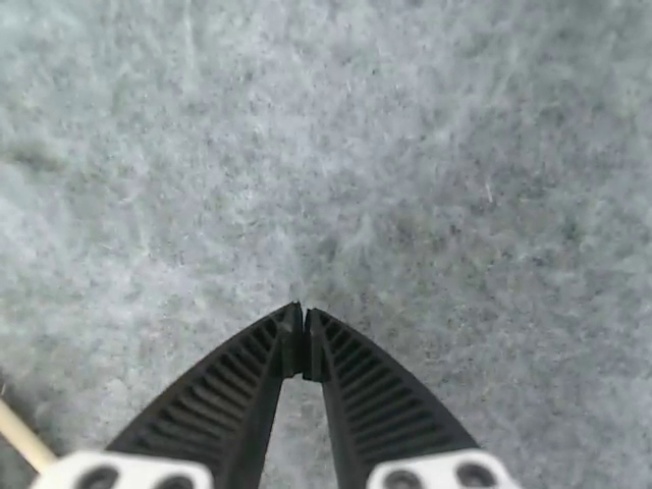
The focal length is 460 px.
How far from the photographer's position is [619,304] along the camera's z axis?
5.23 inches

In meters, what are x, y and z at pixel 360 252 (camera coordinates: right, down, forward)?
(0.007, 0.002, 0.131)

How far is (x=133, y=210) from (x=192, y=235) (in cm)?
1.8

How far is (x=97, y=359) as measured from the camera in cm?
13.3

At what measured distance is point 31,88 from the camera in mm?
127

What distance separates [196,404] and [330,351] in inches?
1.27

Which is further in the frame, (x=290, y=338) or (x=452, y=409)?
(x=452, y=409)

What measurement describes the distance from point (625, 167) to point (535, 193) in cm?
2.6

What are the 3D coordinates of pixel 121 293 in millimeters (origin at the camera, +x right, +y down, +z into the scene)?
(-61, 14, 132)

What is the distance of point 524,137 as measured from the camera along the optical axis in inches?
5.06

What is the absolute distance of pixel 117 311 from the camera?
0.433 ft

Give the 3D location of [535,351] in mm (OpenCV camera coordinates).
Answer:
(58, 31, 133)

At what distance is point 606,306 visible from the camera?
13.3 cm

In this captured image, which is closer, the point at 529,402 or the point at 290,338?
the point at 290,338

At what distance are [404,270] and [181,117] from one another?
0.249 ft

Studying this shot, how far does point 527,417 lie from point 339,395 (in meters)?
0.072

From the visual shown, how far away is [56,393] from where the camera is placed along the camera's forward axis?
0.134m

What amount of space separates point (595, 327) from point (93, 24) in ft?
0.540

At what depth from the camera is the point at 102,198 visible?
12.9 centimetres

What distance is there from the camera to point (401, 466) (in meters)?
0.075
